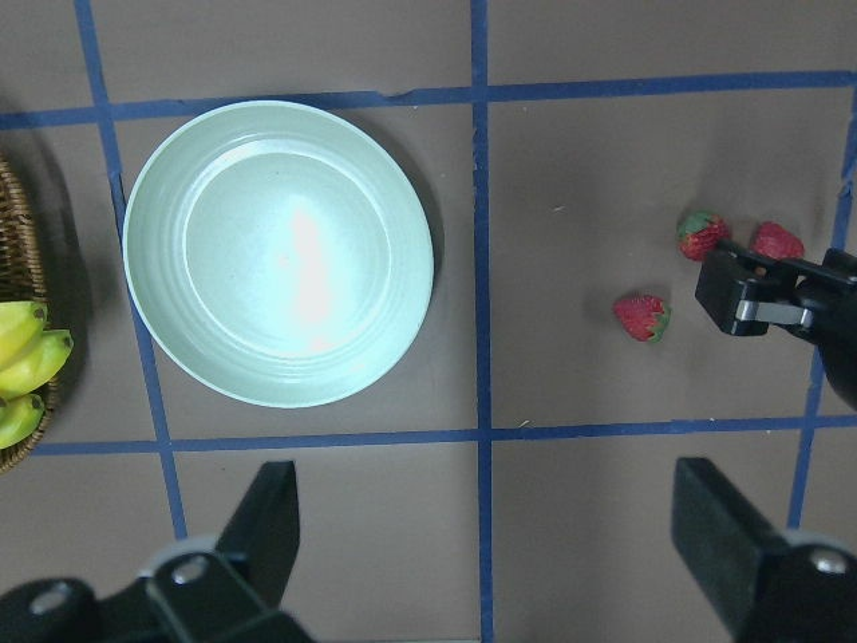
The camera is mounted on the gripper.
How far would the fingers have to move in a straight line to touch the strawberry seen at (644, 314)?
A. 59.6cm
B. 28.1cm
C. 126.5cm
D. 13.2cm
B.
